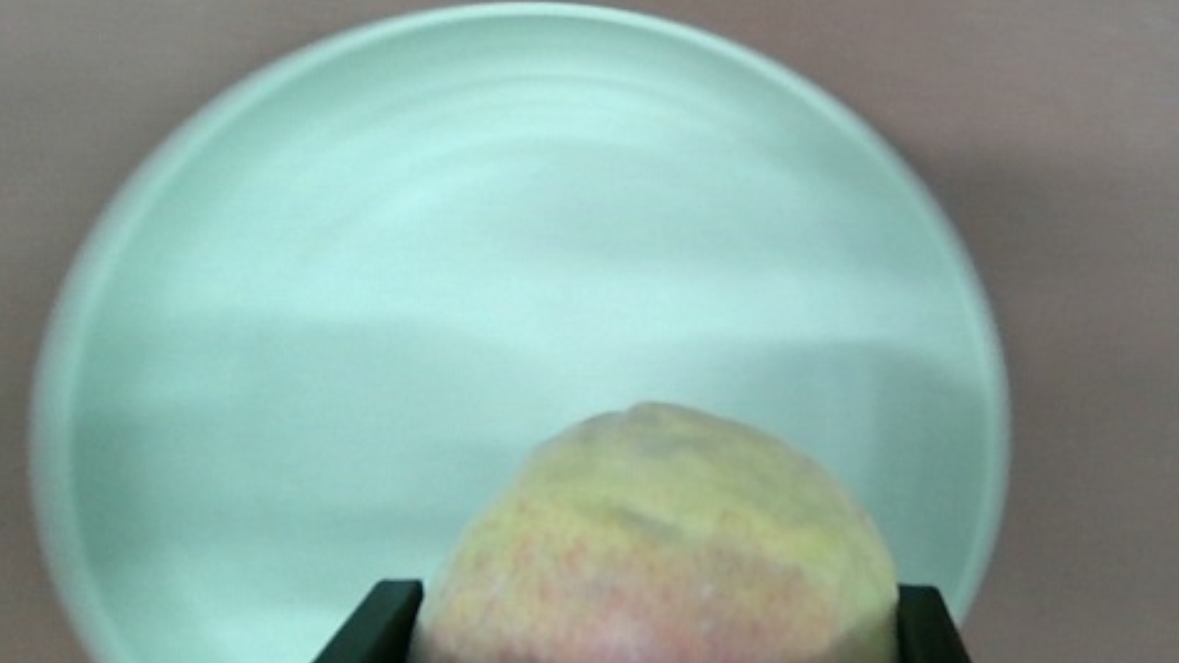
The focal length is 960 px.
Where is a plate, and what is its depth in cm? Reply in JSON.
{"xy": [470, 228], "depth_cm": 23.7}
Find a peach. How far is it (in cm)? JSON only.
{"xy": [653, 659], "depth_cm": 11.5}
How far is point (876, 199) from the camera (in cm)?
23.3
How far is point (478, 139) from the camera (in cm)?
22.9
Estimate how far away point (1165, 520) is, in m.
0.283
